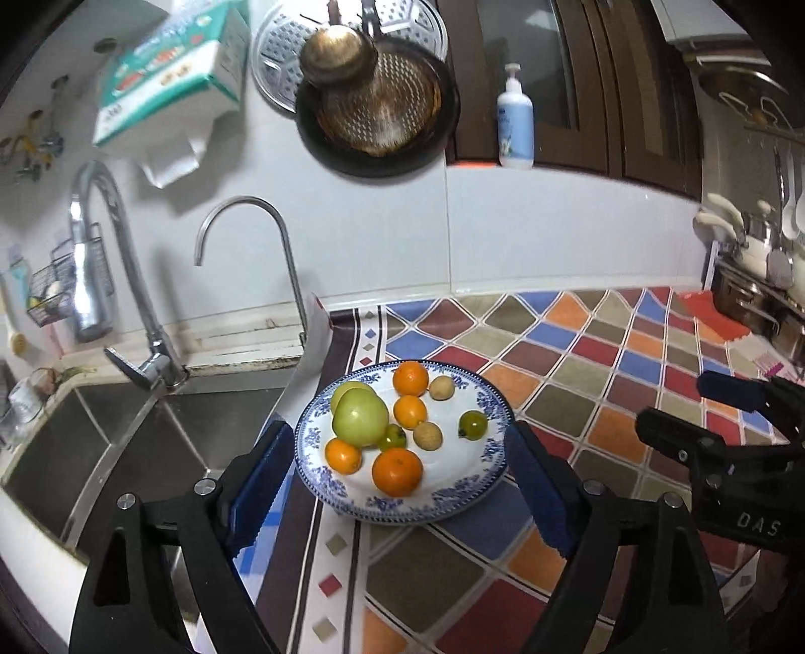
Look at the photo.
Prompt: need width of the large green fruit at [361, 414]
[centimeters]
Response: My estimate is 4.4 cm.

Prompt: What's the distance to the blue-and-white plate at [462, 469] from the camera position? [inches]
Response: It's 9.9 in away.

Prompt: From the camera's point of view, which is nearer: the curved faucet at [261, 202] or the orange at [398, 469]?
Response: Going with the orange.

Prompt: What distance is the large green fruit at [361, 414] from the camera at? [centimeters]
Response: Close to 24.5 cm.

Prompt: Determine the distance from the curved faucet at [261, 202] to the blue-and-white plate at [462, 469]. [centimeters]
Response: 34.7 cm

